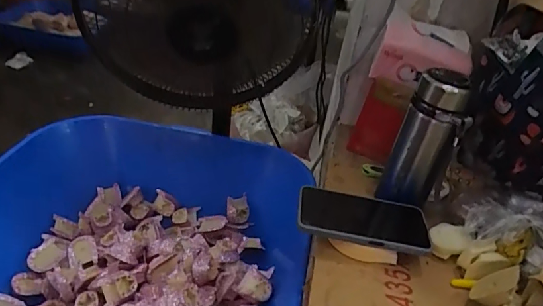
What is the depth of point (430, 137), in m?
0.515
